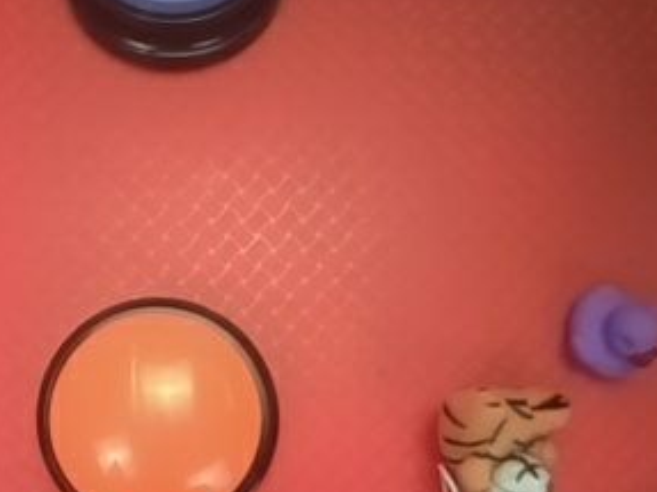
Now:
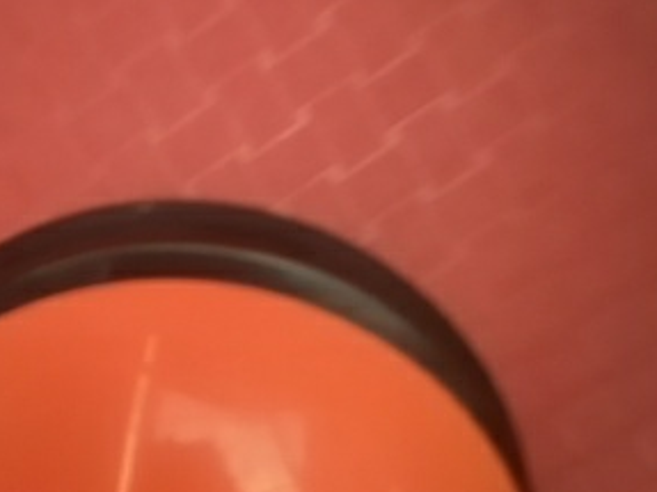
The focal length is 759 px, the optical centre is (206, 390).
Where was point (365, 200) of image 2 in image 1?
[192, 287]
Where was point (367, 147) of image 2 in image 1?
[189, 271]
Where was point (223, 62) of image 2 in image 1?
[136, 255]
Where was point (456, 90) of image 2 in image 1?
[213, 246]
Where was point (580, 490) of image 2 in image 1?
[293, 367]
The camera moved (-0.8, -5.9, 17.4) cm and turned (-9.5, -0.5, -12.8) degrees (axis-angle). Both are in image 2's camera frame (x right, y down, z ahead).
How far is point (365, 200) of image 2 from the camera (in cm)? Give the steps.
Match in image 1: (192, 287)
Lens distortion: small
Corrected for the turn = (192, 287) rotated by (9.5, 0.5, 12.8) degrees = (237, 156)
Parallax in x = 237 - 365 = -128 px
Pixels from centre = 237 - 206 = 31 px
Depth = (focal length * move right - pixels from centre * move ahead) / parallax = (759 * (-0.8) - 31 * 17.4) / (-128) = (-607.2 - 539.4) / (-128) = -1146.6 / (-128) = 9.0 cm
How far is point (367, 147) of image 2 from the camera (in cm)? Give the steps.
Match in image 1: (189, 271)
Lens distortion: small
Corrected for the turn = (189, 271) rotated by (9.5, 0.5, 12.8) degrees = (237, 138)
Parallax in x = 237 - 367 = -130 px
Pixels from centre = 237 - 206 = 31 px
Depth = (focal length * move right - pixels from centre * move ahead) / parallax = (759 * (-0.8) - 31 * 17.4) / (-130) = (-607.2 - 539.4) / (-130) = -1146.6 / (-130) = 8.8 cm
